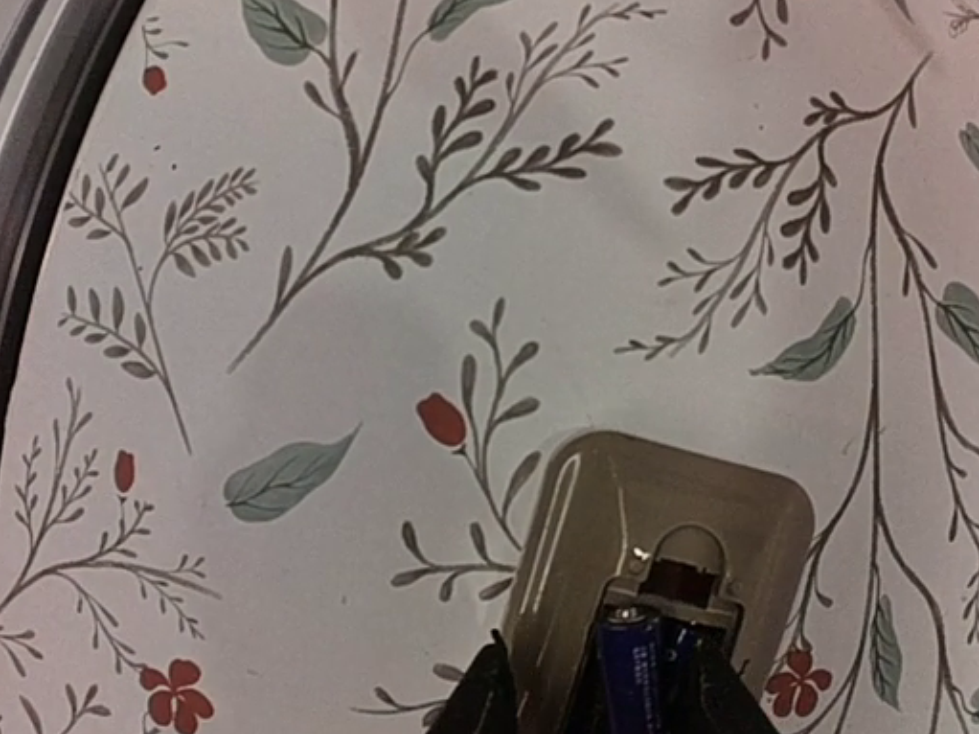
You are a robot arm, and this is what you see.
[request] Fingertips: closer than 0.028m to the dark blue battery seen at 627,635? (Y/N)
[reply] Y.
